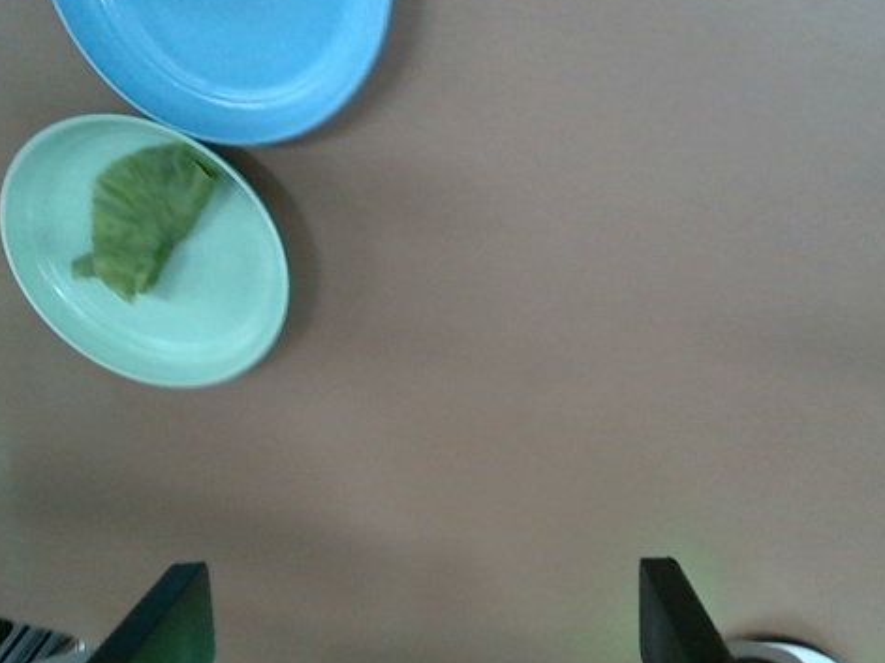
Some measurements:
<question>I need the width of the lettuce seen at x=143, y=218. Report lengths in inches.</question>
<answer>roughly 2.5 in</answer>
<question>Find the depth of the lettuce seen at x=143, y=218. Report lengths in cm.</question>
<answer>roughly 46.8 cm</answer>
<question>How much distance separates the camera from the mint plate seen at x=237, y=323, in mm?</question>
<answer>roughly 510 mm</answer>
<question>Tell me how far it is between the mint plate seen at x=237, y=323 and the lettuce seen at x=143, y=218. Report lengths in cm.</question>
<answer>roughly 9.4 cm</answer>
